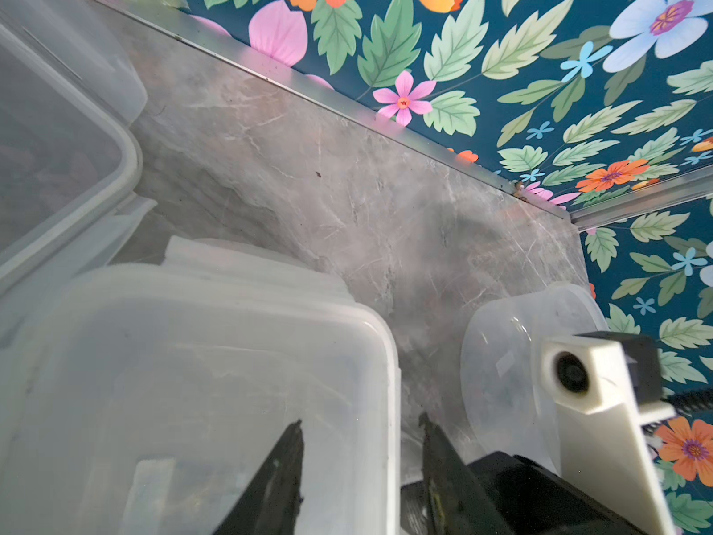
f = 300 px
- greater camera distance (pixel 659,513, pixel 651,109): pixel 651,109
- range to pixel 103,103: 15.0 cm
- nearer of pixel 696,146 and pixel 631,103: pixel 631,103
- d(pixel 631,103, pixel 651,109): 3.2 cm
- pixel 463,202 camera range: 31.2 cm
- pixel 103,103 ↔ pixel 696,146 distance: 62.4 cm
